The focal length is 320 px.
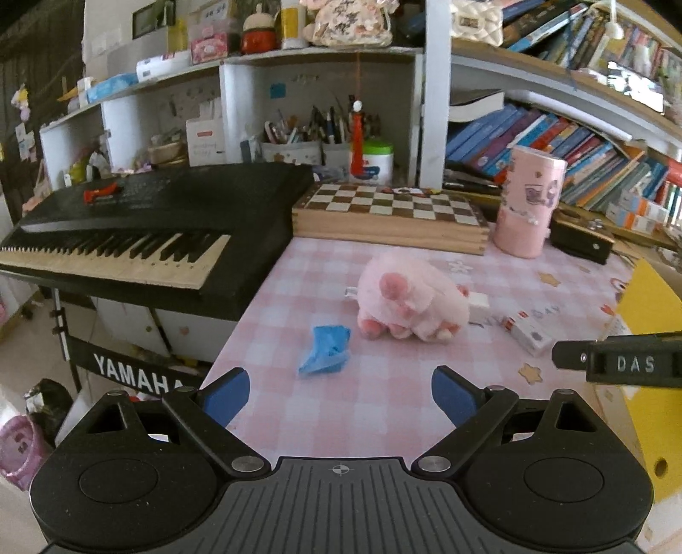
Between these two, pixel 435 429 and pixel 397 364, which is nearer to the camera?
pixel 435 429

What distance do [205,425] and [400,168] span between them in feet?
2.21

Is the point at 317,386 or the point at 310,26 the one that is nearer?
the point at 317,386

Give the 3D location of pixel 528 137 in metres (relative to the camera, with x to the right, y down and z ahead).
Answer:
(0.371, -0.313, 0.502)

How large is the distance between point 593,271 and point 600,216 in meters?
0.25

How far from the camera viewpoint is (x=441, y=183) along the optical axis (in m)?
0.53

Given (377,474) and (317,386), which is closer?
(377,474)

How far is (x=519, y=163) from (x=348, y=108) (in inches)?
17.64

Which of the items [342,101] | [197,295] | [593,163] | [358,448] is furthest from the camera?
[342,101]

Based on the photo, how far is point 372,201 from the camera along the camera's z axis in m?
0.47

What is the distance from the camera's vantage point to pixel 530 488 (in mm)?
46

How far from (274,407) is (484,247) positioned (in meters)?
0.35

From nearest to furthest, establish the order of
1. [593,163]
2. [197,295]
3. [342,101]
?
[197,295] < [593,163] < [342,101]

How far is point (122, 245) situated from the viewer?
1.414 feet

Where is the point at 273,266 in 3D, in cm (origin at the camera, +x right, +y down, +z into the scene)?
(-9.1, -3.7, 40.9)

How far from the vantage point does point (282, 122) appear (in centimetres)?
67.7

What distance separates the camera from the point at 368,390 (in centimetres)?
25.1

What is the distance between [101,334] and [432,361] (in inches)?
55.49

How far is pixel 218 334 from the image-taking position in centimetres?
95.0

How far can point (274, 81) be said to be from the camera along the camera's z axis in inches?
27.35

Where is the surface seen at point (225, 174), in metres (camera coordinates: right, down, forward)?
(-0.225, -0.229, 0.554)

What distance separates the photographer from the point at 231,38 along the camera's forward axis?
471mm

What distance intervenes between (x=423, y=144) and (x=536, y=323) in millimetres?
351
